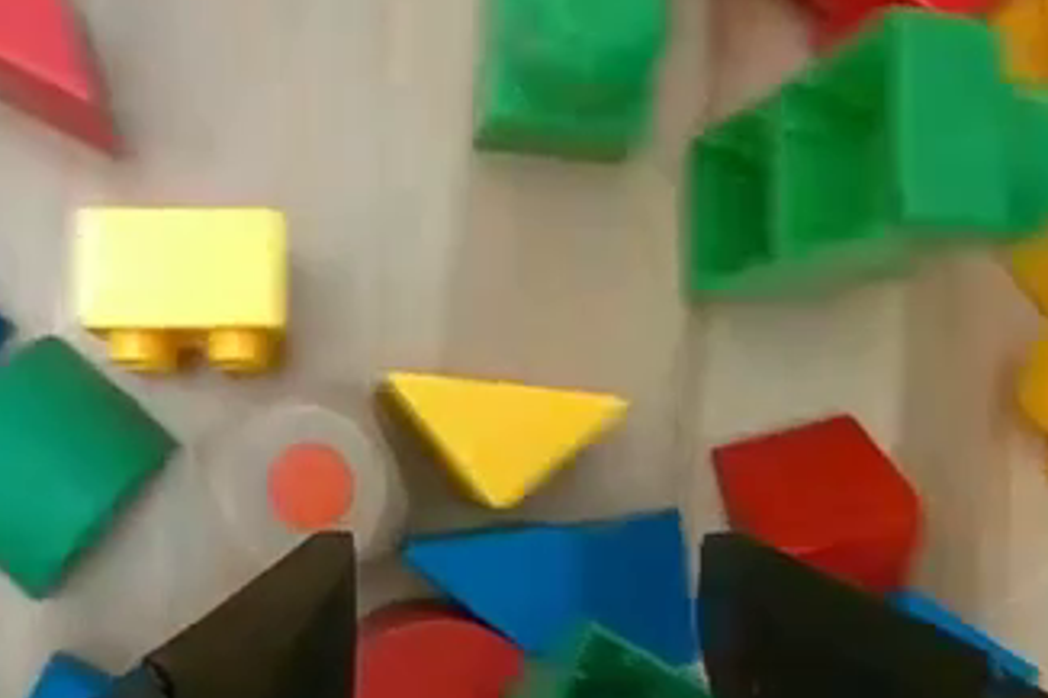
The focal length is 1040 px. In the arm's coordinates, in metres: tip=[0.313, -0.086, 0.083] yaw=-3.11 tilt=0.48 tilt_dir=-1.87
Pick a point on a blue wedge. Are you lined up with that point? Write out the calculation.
Blue wedge: pixel (557, 580)
Spot straight below the gripper: (431, 573)
Gap right in the picture ≈ 0.021 m
Gap up in the picture ≈ -0.002 m
Picture right, in the arm's axes = (cos(yaw), sin(yaw)) = (cos(-3.11), sin(-3.11)) = (-1.000, -0.032)
Picture up, in the arm's axes = (-sin(yaw), cos(yaw)) = (0.032, -1.000)
Move = gap right × picture right + gap up × picture up = 0.021 × (-1.000, -0.032) + (-0.002) × (0.032, -1.000) = (-0.021, 0.001) m
New position = tip + move = (0.313, -0.086) + (-0.021, 0.001) = (0.292, -0.085) m
Length of the move = √((-0.021)² + 0.001²) = 0.021 m
Lined up (within 0.02 m)? 0.021 ≥ 0.02, so no
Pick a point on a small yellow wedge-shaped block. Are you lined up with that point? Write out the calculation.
Small yellow wedge-shaped block: pixel (499, 429)
Spot straight below the gripper: (431, 573)
Gap right in the picture ≈ 0.011 m
Gap up in the picture ≈ 0.024 m
Picture right, in the arm's axes = (cos(yaw), sin(yaw)) = (cos(-3.11), sin(-3.11)) = (-1.000, -0.032)
Picture up, in the arm's axes = (-sin(yaw), cos(yaw)) = (0.032, -1.000)
Move = gap right × picture right + gap up × picture up = 0.011 × (-1.000, -0.032) + 0.024 × (0.032, -1.000) = (-0.010, -0.024) m
New position = tip + move = (0.313, -0.086) + (-0.010, -0.024) = (0.303, -0.110) m
Length of the move = √((-0.010)² + (-0.024)²) = 0.026 m
Lined up (within 0.02 m)? 0.026 ≥ 0.02, so no
